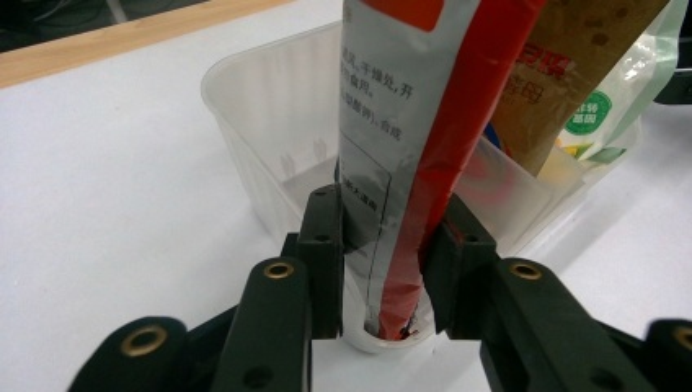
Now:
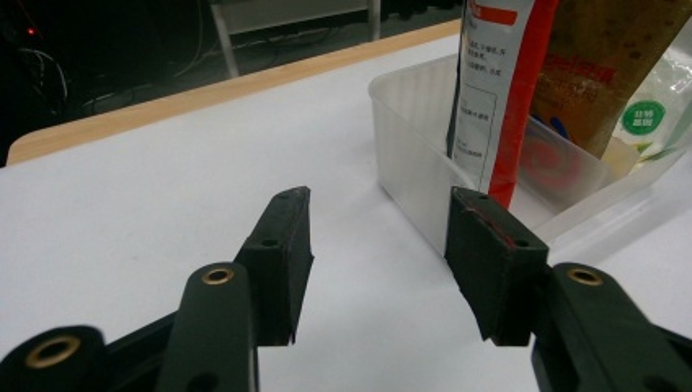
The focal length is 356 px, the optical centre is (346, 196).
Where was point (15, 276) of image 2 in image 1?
out of view
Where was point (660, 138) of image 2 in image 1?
[601, 136]
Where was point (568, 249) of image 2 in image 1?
hidden
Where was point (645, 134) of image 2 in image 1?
[586, 134]
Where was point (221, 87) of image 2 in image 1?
[40, 50]
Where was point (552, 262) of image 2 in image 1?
hidden
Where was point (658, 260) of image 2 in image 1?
[595, 289]
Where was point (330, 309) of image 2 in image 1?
out of view
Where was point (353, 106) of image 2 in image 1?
hidden
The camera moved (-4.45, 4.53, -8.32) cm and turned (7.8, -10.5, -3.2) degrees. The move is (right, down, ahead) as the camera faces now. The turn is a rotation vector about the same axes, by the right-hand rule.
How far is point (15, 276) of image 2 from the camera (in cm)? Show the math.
In image 1: out of view, so can't triangulate
Estimated depth ≈ 25.9 cm
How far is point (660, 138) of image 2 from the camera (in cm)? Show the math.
In image 1: (601, 136)
Lens distortion: small
Without the rotation = (601, 136) rotated by (-7.8, 10.5, 3.2) degrees = (714, 198)
Disparity in y = 198 − 138 = 60 px
Pixels from centre = 198 − 196 = 2 px
Depth = (focal length × move down − pixels from centre × move ahead) / disparity = (356 × 4.53 − 2 × (-8.32)) / 60 = (1612.68 − (-16.64)) / 60 = 1629.32 / 60 = 27.2 cm
